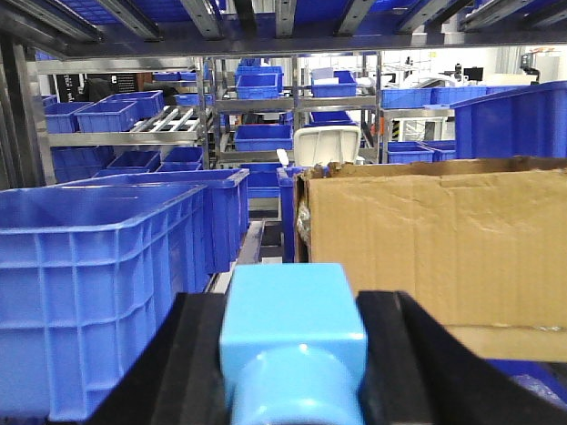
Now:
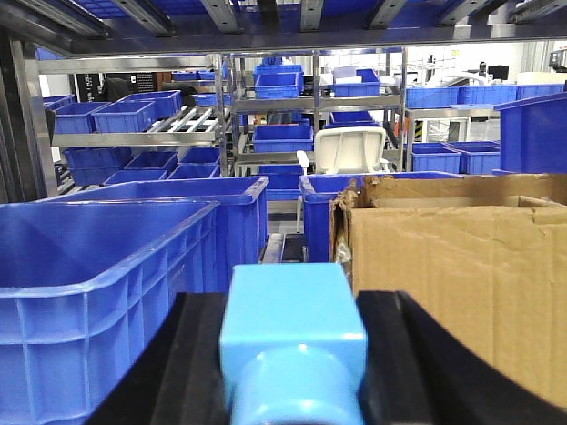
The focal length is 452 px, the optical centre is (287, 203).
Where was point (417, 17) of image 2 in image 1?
[379, 26]
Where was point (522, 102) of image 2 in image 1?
[471, 101]
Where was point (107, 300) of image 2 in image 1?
[128, 240]
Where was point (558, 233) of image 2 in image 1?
[458, 193]
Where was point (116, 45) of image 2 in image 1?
[108, 48]
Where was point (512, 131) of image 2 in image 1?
[464, 128]
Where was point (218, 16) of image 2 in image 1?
[202, 24]
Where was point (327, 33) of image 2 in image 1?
[299, 39]
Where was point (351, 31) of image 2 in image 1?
[321, 37]
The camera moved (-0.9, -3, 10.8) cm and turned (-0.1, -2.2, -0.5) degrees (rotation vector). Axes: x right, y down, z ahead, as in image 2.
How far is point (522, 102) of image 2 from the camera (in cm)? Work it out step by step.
Match in image 1: (471, 101)
Lens distortion: small
With the camera's turn undone = (471, 101) rotated by (0.1, 2.2, 0.5) degrees = (493, 100)
Shift in x = 493 − 522 = -29 px
Pixels from centre = 493 − 287 = 206 px
Depth = (focal length × move right − pixels from centre × move ahead) / shift = (452 × (-0.9) − 206 × 10.8) / (-29) = (-406.8 − 2224.8) / (-29) = -2631.6 / (-29) = 90.7 cm
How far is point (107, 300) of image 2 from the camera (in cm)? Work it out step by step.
Match in image 1: (128, 240)
Lens distortion: small
With the camera's turn undone = (128, 240) rotated by (0.1, 2.2, 0.5) degrees = (147, 237)
Shift in y = 237 − 300 = -63 px
Pixels from centre = 237 − 203 = 34 px
Depth = (focal length × move down − pixels from centre × move ahead) / shift = (452 × (-3) − 34 × 10.8) / (-63) = (-1356 − 367.2) / (-63) = -1723.2 / (-63) = 27.4 cm
